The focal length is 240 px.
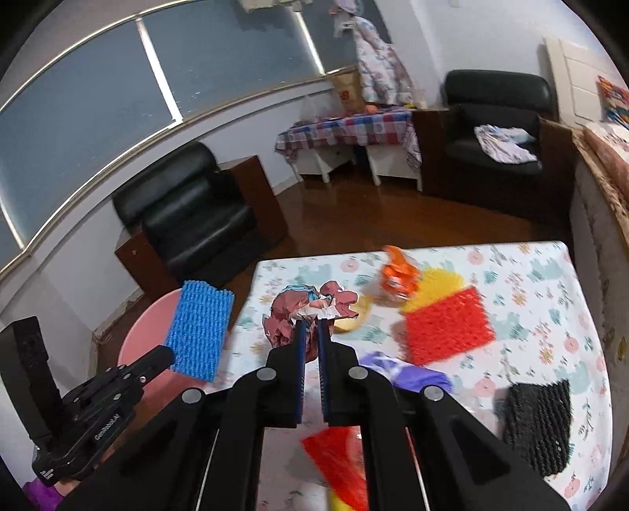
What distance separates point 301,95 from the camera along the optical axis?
1924mm

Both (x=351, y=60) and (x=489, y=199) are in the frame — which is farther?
(x=351, y=60)

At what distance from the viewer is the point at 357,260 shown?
13.84 inches

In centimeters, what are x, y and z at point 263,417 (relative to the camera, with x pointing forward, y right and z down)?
(6.5, -1.6, 4.8)

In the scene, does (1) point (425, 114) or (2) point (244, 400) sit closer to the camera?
(2) point (244, 400)

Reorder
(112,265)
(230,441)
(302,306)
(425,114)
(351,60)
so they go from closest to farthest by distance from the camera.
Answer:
(230,441)
(302,306)
(425,114)
(112,265)
(351,60)

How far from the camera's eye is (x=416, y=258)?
1.032ft

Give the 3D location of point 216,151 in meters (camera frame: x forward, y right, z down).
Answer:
(1.654, -0.764, -0.904)

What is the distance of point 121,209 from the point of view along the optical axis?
118.1 centimetres

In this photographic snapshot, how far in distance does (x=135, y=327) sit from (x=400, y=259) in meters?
0.469

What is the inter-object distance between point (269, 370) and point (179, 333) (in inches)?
5.85

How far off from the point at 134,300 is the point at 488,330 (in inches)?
82.92

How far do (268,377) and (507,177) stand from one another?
130.7 centimetres

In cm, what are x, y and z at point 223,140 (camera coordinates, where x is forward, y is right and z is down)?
(165.7, -71.3, -100.2)

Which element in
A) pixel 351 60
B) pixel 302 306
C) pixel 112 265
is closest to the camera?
pixel 302 306

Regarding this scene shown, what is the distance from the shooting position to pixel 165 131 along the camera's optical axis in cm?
130.4

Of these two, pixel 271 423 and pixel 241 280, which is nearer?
pixel 271 423

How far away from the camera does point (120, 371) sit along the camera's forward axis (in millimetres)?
142

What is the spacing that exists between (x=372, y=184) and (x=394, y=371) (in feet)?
5.575

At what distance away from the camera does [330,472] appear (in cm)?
14.1

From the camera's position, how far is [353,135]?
4.755ft

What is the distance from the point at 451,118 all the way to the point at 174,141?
1.820 metres

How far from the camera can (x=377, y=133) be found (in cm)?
131.2
